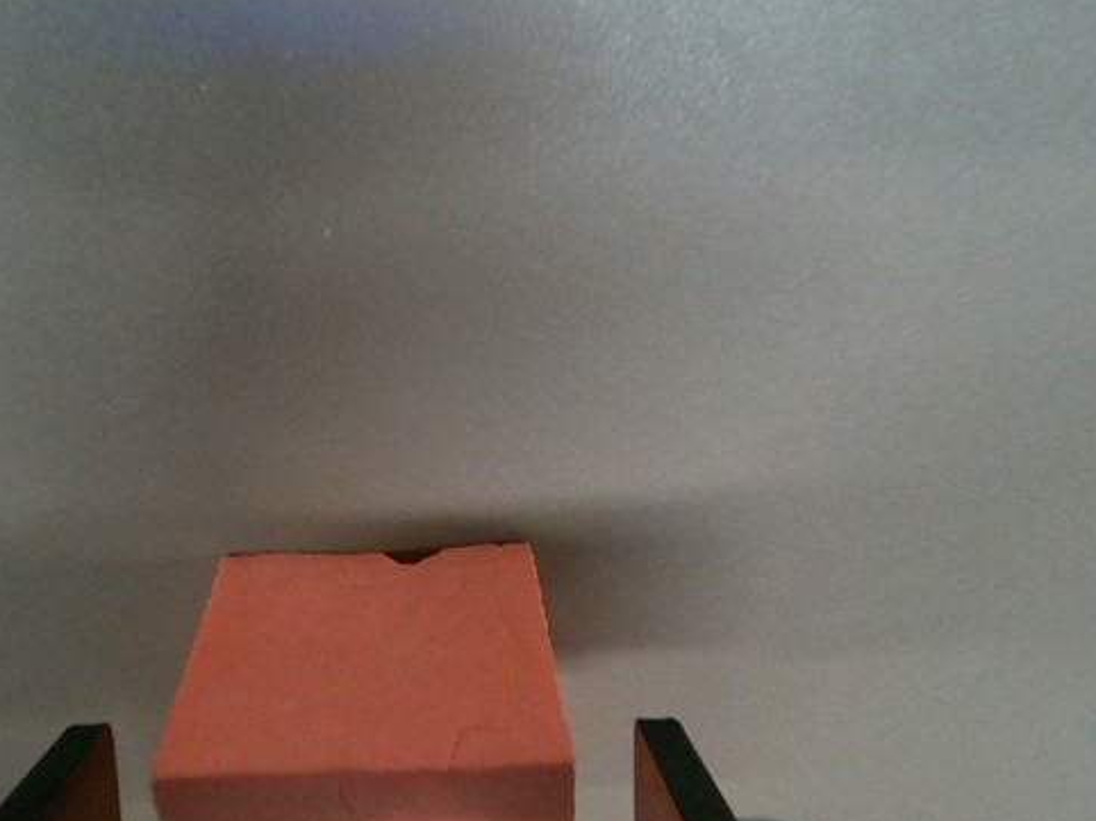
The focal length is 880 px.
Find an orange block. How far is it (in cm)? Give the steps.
Pixel: (362, 776)
Endpoints: (160, 752), (571, 752)
Span in pixels = 571 - 160 = 411 px
Actual span: about 6.1 cm
Depth = focal length * actual span / span in pixels = 880 * 6.1 / 411 = 13.1 cm
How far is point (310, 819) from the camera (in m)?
0.129
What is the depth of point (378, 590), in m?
0.168
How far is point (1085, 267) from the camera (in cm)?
15.7
